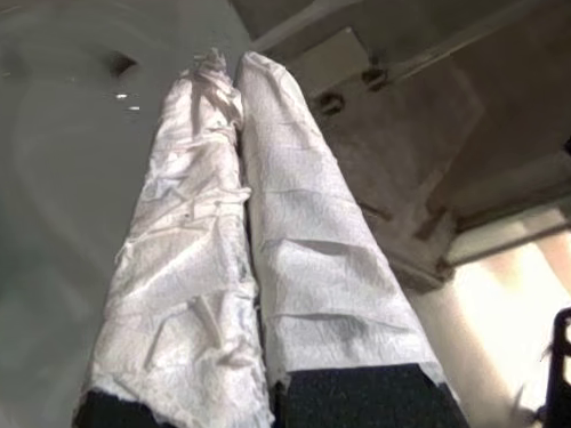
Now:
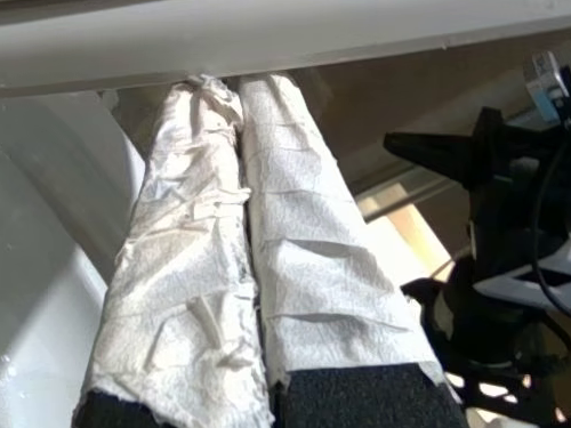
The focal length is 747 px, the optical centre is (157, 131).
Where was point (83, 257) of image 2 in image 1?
hidden
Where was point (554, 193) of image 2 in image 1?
out of view
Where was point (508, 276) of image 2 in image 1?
out of view
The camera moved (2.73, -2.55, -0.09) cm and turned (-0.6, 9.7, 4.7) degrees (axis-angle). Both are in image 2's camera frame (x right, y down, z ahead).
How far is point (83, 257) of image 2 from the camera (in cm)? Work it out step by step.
Match in image 1: hidden, so can't triangulate
Depth by eye ≈ 55.4 cm
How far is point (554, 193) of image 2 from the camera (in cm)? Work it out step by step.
Match in image 1: out of view, so can't triangulate
Depth by eye ≈ 57.2 cm
